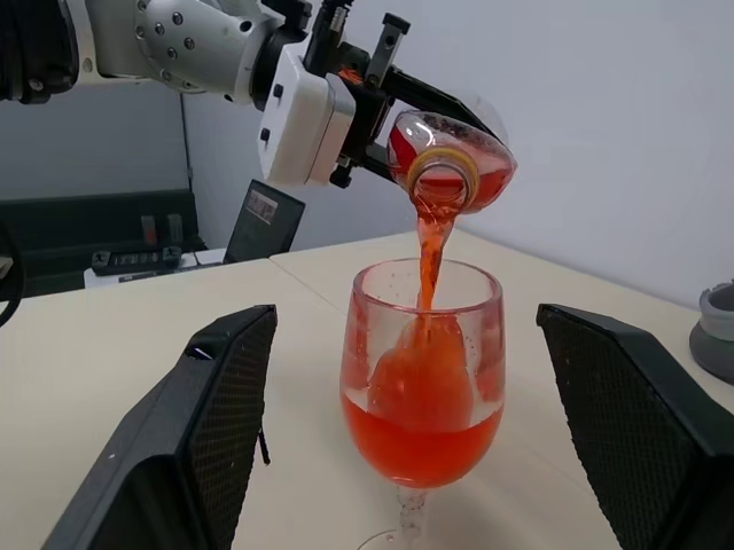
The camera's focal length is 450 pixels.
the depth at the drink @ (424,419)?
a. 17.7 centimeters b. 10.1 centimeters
a
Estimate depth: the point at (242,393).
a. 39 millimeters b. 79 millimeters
b
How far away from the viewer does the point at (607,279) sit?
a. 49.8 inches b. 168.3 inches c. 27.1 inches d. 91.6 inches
c
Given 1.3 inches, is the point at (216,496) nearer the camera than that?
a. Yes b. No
b
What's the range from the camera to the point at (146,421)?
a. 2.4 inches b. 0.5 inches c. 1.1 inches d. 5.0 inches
a
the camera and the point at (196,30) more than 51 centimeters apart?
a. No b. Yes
a
